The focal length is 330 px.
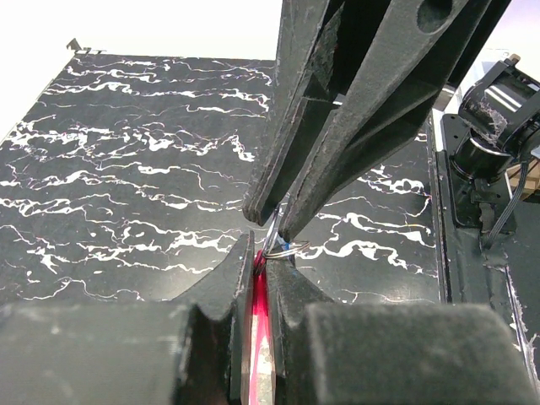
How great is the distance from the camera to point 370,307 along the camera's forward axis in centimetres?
3.3

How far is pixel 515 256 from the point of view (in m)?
0.38

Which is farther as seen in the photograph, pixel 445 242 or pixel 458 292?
pixel 445 242

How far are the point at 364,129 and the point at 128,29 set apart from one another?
0.75 metres

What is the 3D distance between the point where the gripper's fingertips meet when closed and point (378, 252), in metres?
0.29

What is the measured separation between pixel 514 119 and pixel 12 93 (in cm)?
78.8

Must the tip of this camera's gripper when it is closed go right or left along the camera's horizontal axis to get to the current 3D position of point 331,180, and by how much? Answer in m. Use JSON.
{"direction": "right", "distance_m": 0.025}

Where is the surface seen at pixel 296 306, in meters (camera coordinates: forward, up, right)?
(0.074, -0.023, 0.007)

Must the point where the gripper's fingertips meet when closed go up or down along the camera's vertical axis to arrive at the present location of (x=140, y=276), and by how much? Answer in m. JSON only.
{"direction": "down", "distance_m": 0.070}

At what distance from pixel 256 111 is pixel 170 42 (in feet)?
0.98

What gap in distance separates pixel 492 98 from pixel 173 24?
586 millimetres

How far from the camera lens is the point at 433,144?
485mm

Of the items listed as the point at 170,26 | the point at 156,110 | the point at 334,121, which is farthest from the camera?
the point at 170,26

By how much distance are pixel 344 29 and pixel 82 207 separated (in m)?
0.47

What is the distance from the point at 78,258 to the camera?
0.43 metres

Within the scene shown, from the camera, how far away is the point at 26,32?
0.63 metres

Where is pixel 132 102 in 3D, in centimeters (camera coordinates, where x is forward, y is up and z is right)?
(60.0, 18.7, -23.9)

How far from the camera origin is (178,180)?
0.49 m

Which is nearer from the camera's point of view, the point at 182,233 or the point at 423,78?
the point at 423,78

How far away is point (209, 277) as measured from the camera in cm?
9.8

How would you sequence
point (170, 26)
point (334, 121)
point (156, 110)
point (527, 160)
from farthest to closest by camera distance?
point (170, 26) > point (156, 110) > point (527, 160) > point (334, 121)

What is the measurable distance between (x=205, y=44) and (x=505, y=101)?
55.3 cm

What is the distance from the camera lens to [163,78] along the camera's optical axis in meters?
0.63

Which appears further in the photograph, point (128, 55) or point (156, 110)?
point (128, 55)

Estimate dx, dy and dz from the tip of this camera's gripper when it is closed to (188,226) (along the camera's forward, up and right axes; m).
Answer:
(0.296, -0.010, -0.099)

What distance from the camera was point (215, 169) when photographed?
495 millimetres

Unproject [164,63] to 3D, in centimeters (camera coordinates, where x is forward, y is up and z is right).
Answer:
(65.8, 28.2, -19.8)
